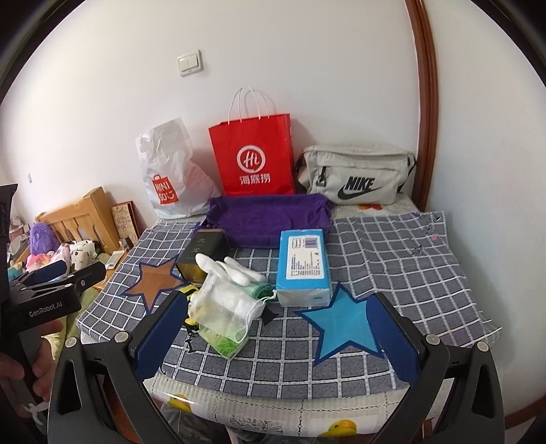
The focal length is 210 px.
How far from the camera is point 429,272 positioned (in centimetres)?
36.5

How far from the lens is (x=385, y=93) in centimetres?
52.6

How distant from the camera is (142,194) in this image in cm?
82.3

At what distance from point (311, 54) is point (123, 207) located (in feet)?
3.390

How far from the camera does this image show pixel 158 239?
1.905 feet

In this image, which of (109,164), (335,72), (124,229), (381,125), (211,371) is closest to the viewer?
(211,371)

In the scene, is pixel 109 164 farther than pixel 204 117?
Yes

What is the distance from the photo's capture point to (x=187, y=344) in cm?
31.0

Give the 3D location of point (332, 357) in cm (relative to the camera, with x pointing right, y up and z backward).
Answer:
(8.4, -19.0, -27.1)

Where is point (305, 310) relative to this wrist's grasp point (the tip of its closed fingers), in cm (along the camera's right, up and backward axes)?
(4.9, -10.1, -22.2)

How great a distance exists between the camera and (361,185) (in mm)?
574

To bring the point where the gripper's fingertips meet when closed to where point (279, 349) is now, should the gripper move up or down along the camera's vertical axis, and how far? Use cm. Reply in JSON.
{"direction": "down", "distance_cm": 15.0}

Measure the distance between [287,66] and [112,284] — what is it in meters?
0.823

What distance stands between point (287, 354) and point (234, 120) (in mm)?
655

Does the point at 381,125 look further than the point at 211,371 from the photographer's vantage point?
Yes

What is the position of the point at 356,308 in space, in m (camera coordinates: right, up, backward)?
(0.139, -0.134, -0.333)

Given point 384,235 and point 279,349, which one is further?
point 384,235

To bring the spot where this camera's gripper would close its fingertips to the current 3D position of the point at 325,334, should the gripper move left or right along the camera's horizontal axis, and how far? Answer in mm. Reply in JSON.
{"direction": "right", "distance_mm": 77}

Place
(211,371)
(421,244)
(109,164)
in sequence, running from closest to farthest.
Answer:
(211,371)
(421,244)
(109,164)

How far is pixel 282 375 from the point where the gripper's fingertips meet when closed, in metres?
0.219

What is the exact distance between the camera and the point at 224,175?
0.635 meters

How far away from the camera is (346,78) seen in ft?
1.699

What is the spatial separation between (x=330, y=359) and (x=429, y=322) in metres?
0.193

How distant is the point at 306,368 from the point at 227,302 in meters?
0.164

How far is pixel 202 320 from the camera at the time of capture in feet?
1.029

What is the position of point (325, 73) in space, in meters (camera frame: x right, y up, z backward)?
(0.153, 0.505, -0.516)

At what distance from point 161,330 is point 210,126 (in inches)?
28.54
